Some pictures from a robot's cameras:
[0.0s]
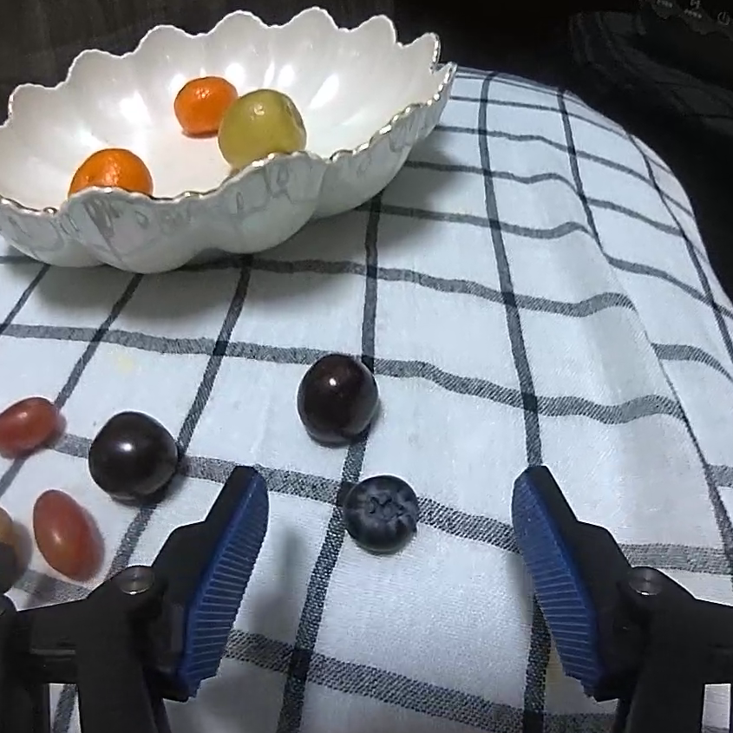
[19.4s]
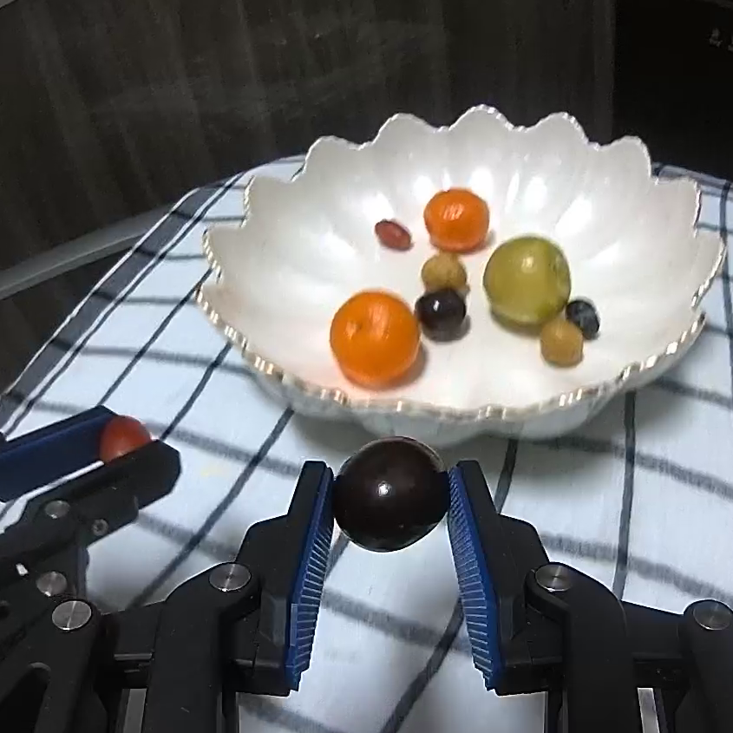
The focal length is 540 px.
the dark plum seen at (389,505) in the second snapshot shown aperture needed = 3 centimeters
